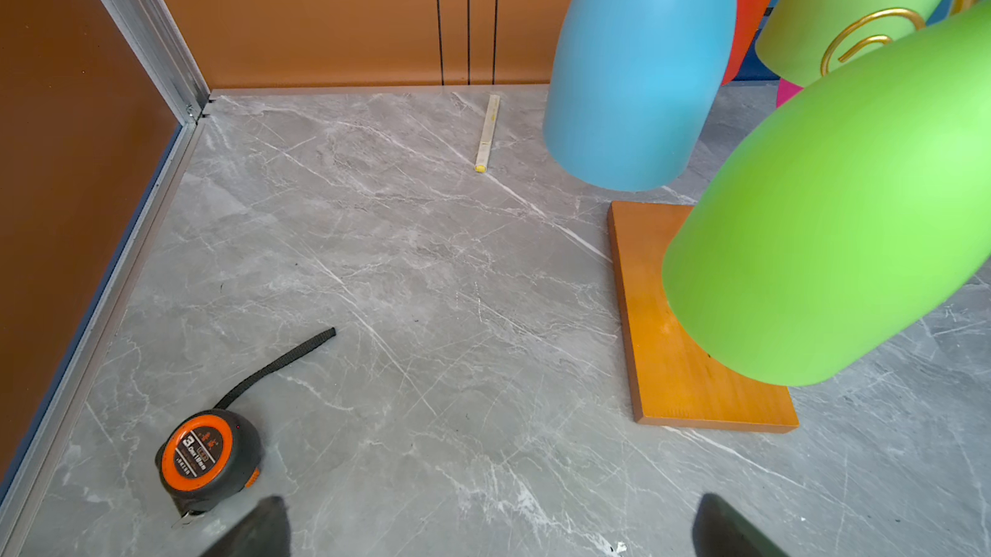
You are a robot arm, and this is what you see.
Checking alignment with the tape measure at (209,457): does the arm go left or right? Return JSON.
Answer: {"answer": "left"}
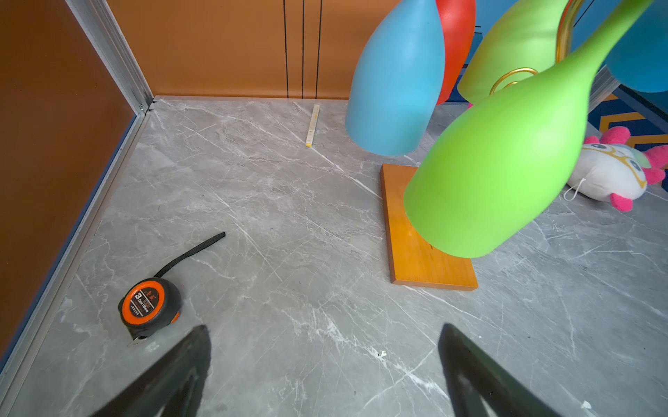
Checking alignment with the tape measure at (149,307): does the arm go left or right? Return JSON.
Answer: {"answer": "left"}
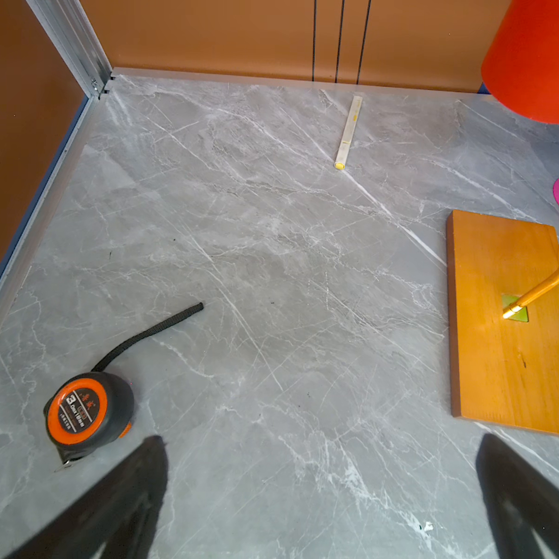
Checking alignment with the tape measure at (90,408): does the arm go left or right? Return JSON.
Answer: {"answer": "left"}
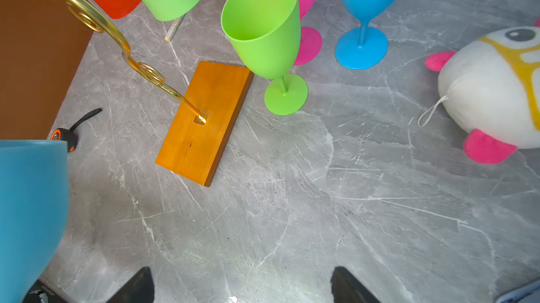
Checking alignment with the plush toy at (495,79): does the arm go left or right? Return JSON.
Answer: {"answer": "right"}
